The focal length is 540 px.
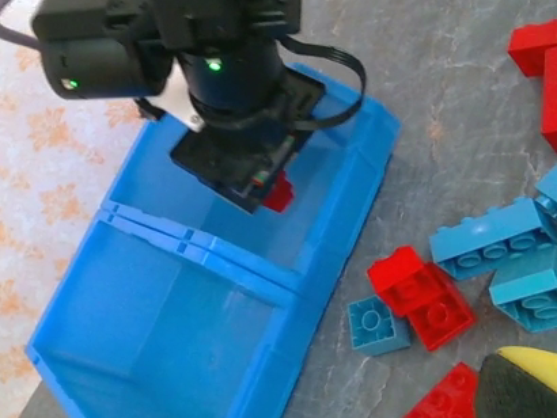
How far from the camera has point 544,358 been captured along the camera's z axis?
0.296 feet

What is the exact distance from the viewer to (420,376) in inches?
13.79

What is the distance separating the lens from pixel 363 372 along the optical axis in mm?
378

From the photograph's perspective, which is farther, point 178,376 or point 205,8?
point 178,376

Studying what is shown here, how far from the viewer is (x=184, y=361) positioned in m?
0.50

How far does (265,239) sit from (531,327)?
0.24 m

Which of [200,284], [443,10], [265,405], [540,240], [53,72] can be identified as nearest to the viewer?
[53,72]

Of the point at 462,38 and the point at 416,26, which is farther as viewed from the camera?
the point at 416,26

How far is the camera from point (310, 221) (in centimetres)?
47.2

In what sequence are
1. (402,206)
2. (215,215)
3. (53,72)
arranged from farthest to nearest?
(215,215) → (402,206) → (53,72)

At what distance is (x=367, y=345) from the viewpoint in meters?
0.36

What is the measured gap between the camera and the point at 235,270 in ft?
1.19

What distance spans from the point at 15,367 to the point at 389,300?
21.75 inches

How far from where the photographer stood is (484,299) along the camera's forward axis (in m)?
0.35

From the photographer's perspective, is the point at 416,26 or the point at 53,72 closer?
the point at 53,72

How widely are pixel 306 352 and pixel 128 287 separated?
21.1 cm

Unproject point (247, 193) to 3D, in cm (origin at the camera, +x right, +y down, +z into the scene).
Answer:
(-2.1, -1.1, 35.4)

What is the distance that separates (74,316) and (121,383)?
79mm

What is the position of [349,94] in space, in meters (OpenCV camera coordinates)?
(0.051, -0.084, 0.394)

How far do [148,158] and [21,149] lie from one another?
7.23 inches

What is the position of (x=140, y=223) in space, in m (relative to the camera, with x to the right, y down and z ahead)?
(-0.116, 0.012, 0.442)

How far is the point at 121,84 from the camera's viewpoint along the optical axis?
28.1 cm

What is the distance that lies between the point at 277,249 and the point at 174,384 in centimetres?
15.8
